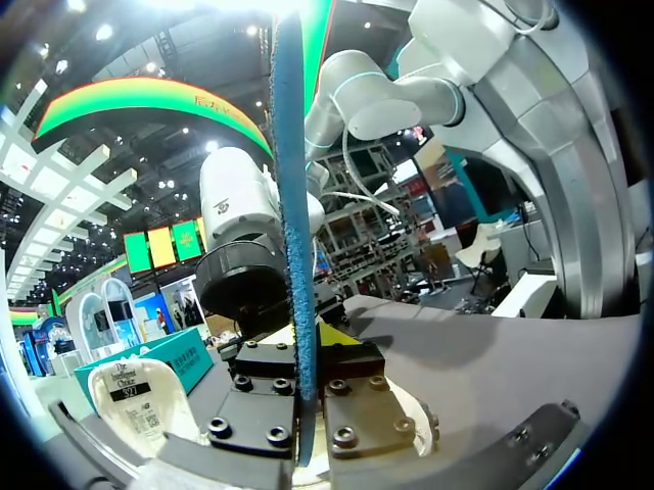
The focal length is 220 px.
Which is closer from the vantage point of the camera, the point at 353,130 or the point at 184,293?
the point at 353,130

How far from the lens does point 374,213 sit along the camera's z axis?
276.0cm

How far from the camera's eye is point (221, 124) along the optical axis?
3.965m

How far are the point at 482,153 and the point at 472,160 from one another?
2.527 ft

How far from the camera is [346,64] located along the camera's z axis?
29.6 cm

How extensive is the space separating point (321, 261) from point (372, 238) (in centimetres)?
66.4

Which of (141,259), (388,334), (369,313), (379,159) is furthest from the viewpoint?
(141,259)

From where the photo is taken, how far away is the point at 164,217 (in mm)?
6018

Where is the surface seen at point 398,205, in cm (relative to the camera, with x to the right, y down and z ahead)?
(103.6, -50.7, 269.6)

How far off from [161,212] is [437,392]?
26.410 feet

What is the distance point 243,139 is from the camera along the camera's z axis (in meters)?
4.796

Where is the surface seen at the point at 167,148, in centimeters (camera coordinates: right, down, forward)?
(-395.7, -248.8, 419.3)

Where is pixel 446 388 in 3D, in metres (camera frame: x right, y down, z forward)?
(0.143, 0.163, 0.172)

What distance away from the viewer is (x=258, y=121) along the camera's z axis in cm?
501.5

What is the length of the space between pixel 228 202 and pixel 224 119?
4.904 meters

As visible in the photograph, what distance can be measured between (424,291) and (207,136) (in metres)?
5.805

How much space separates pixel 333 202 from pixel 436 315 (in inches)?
92.36

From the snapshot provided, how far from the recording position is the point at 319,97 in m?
0.372

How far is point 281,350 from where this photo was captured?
0.268 feet

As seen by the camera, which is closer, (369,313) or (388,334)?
(388,334)

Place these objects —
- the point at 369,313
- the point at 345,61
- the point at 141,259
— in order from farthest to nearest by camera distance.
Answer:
1. the point at 141,259
2. the point at 369,313
3. the point at 345,61

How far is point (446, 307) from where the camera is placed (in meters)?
1.883

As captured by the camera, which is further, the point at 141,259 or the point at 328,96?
the point at 141,259
